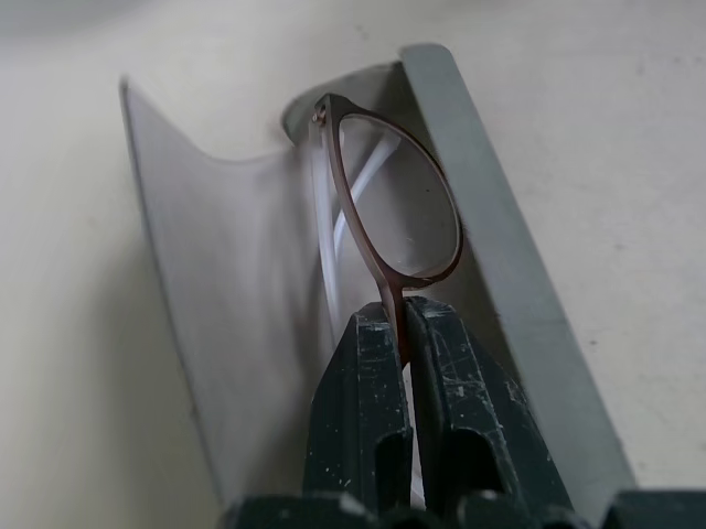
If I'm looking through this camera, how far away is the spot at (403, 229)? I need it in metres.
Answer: Depth: 0.140 metres.
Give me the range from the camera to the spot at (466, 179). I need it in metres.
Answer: The camera is 0.123 metres from the spot at (466, 179).
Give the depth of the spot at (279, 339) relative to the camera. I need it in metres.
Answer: Around 0.131 metres.
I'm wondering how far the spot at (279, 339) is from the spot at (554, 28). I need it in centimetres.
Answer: Somewhere around 15.9 centimetres.
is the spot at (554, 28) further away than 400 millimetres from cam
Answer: no
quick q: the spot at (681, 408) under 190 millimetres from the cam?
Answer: yes
